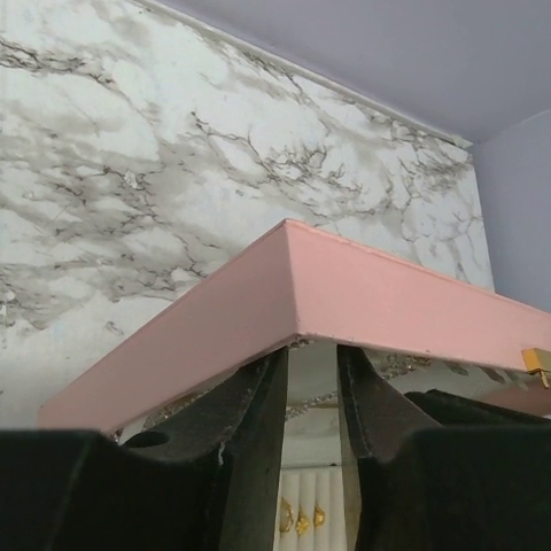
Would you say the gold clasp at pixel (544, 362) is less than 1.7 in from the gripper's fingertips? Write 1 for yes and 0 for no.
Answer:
0
